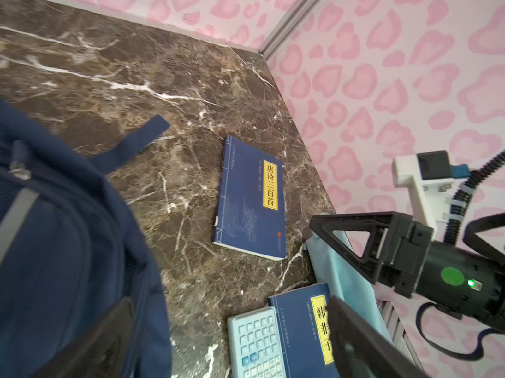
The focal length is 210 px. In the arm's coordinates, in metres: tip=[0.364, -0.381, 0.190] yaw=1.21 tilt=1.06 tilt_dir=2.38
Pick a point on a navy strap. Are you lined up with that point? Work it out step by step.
Navy strap: pixel (116, 156)
Going straight down, the gripper lands at: (142, 307)
Error right in the picture: about -0.046 m
Error up in the picture: about 0.157 m
Picture right, in the arm's axes = (cos(yaw), sin(yaw)) = (cos(1.21), sin(1.21)) = (0.353, 0.936)
Picture up, in the arm's axes = (-sin(yaw), cos(yaw)) = (-0.936, 0.353)
Move = error right * picture right + error up * picture up = -0.046 * (0.353, 0.936) + 0.157 * (-0.936, 0.353) = (-0.163, 0.012) m
Target = tip + move = (0.364, -0.381) + (-0.163, 0.012) = (0.201, -0.369) m
Distance to move = sqrt((-0.163)^2 + 0.012^2) = 0.163 m
Lined up (within 0.02 m)? 0.163 >= 0.02, so no
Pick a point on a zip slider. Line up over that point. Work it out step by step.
Zip slider: pixel (19, 150)
Going straight down, the gripper lands at: (142, 307)
Error right in the picture: about -0.118 m
Error up in the picture: about 0.108 m
Picture right, in the arm's axes = (cos(yaw), sin(yaw)) = (cos(1.21), sin(1.21)) = (0.353, 0.936)
Picture up, in the arm's axes = (-sin(yaw), cos(yaw)) = (-0.936, 0.353)
Move = error right * picture right + error up * picture up = -0.118 * (0.353, 0.936) + 0.108 * (-0.936, 0.353) = (-0.143, -0.072) m
Target = tip + move = (0.364, -0.381) + (-0.143, -0.072) = (0.221, -0.453) m
Distance to move = sqrt((-0.143)^2 + (-0.072)^2) = 0.160 m
Lined up before moving (within 0.02 m)? 0.160 >= 0.02, so no
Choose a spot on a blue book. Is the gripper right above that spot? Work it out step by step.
Blue book: pixel (251, 214)
Going straight down, the gripper lands at: (142, 307)
Error right in the picture: about 0.164 m
Error up in the picture: about 0.126 m
Picture right, in the arm's axes = (cos(yaw), sin(yaw)) = (cos(1.21), sin(1.21)) = (0.353, 0.936)
Picture up, in the arm's axes = (-sin(yaw), cos(yaw)) = (-0.936, 0.353)
Move = error right * picture right + error up * picture up = 0.164 * (0.353, 0.936) + 0.126 * (-0.936, 0.353) = (-0.060, 0.198) m
Target = tip + move = (0.364, -0.381) + (-0.060, 0.198) = (0.304, -0.183) m
Distance to move = sqrt((-0.060)^2 + 0.198^2) = 0.207 m
Lined up (within 0.02 m)? 0.207 >= 0.02, so no
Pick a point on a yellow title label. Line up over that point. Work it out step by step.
Yellow title label: pixel (270, 172)
Going straight down, the gripper lands at: (142, 307)
Error right in the picture: about 0.214 m
Error up in the picture: about 0.215 m
Picture right, in the arm's axes = (cos(yaw), sin(yaw)) = (cos(1.21), sin(1.21)) = (0.353, 0.936)
Picture up, in the arm's axes = (-sin(yaw), cos(yaw)) = (-0.936, 0.353)
Move = error right * picture right + error up * picture up = 0.214 * (0.353, 0.936) + 0.215 * (-0.936, 0.353) = (-0.126, 0.276) m
Target = tip + move = (0.364, -0.381) + (-0.126, 0.276) = (0.238, -0.105) m
Distance to move = sqrt((-0.126)^2 + 0.276^2) = 0.303 m
Lined up before moving (within 0.02 m)? 0.303 >= 0.02, so no
